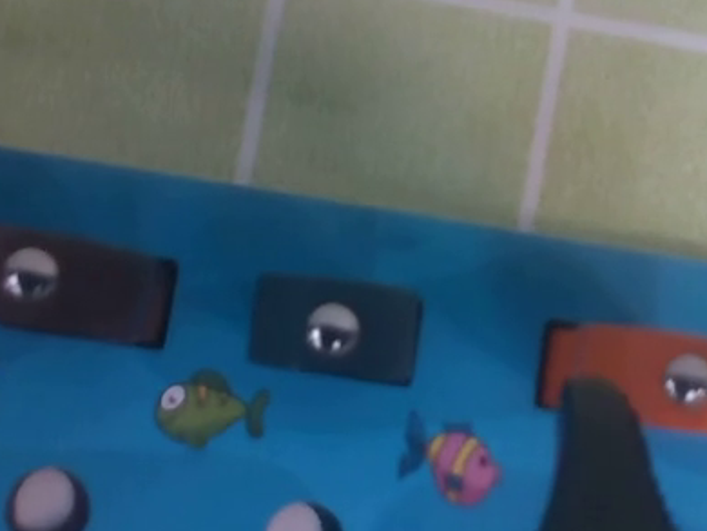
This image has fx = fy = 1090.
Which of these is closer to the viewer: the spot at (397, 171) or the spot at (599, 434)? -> The spot at (599, 434)
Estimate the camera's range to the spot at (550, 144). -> 19 centimeters
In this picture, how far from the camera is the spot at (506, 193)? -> 19 centimeters
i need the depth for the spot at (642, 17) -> 19 centimeters
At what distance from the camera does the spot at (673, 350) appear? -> 14 centimeters
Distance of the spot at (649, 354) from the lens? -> 14 centimeters
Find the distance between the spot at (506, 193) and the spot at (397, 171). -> 2 centimeters
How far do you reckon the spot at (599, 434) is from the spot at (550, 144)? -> 10 centimeters
